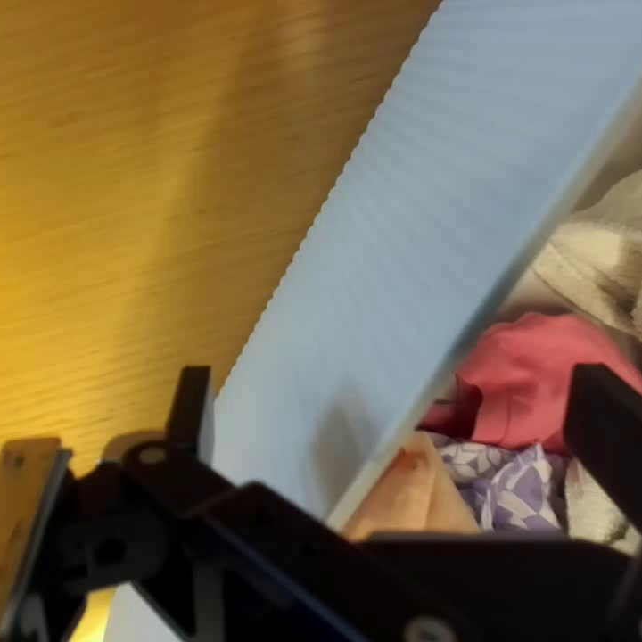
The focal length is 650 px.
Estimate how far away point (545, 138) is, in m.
0.14
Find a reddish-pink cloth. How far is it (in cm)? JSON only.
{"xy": [529, 350], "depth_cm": 28.5}
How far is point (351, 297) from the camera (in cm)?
21.2
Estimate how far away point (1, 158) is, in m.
0.27
